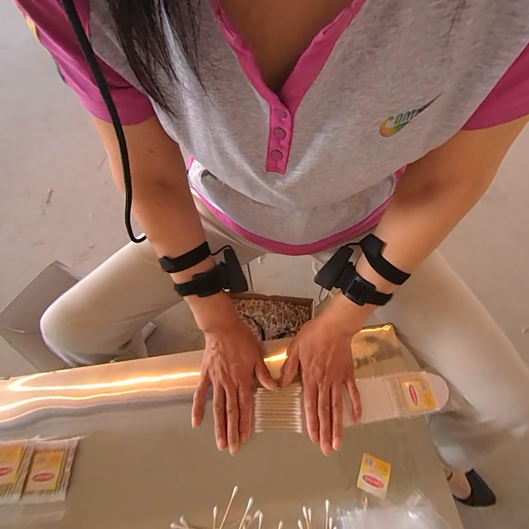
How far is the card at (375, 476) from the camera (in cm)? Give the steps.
Edge pixels: (378, 458), (370, 494)
Actual size ~ 5.2 cm
Apparent size = sqrt((378 - 370)**2 + (494 - 458)**2) = 37 px
Focal length ~ 280 px
Distance = focal length * actual size / apparent size = 280 * 5.2 / 37 = 39.4 cm
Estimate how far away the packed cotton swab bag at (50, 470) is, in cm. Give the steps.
Edge pixels: (79, 437), (20, 503)
Actual size ~ 12.3 cm
Apparent size = sqrt((79 - 20)**2 + (503 - 437)**2) = 89 px
Distance = focal length * actual size / apparent size = 280 * 12.3 / 89 = 38.7 cm
